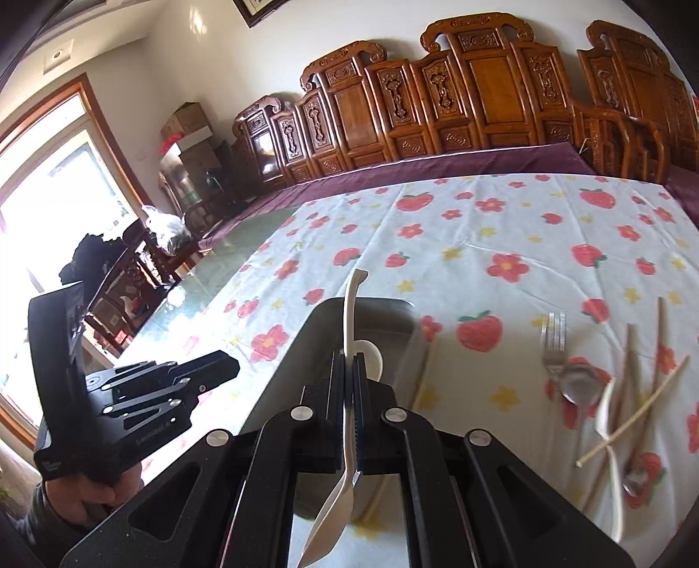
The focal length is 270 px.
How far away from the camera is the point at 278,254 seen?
58.3cm

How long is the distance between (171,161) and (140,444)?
211.9 cm

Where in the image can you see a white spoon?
[603,415]

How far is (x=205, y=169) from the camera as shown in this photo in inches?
64.50

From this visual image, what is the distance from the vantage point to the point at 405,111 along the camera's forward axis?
1.008 meters

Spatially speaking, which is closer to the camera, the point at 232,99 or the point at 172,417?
the point at 172,417

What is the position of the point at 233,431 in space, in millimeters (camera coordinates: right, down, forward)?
(-138, 165, 275)

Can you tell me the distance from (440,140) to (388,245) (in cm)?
91.3

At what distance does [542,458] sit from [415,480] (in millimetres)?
180

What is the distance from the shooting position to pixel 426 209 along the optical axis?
474mm

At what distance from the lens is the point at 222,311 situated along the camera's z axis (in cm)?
50.2

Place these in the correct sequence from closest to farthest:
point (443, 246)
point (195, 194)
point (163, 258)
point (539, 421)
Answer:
point (539, 421)
point (443, 246)
point (163, 258)
point (195, 194)

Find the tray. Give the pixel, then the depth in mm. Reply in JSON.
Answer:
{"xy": [306, 349], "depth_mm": 287}

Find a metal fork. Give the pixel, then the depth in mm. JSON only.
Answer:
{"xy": [553, 345], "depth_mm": 201}

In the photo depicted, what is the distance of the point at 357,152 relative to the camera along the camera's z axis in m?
1.256

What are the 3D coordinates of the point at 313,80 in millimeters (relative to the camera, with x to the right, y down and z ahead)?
(-185, -1155, 1100)

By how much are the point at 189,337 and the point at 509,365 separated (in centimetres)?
55.0

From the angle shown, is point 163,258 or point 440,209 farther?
point 163,258

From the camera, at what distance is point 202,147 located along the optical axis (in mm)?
1572

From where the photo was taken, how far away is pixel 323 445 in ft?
0.231

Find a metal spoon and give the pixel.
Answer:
(577, 386)
